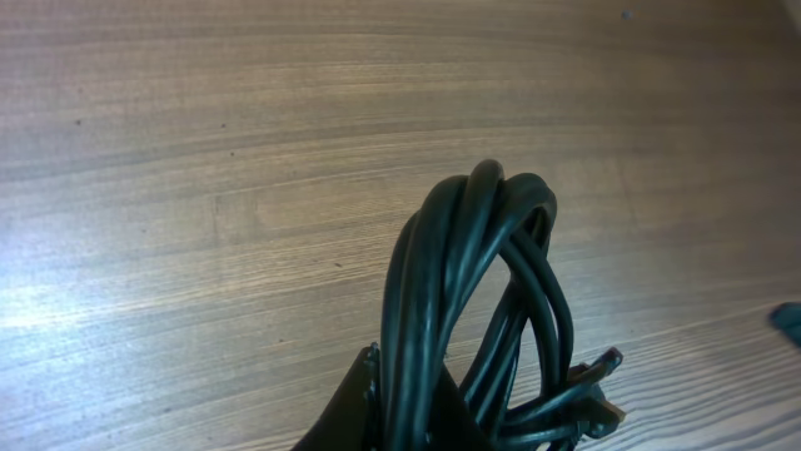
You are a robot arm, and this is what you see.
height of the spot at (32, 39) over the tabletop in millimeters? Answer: Roughly 0 mm.
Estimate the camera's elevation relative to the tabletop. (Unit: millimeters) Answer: Roughly 398 mm.
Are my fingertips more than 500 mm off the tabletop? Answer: No.
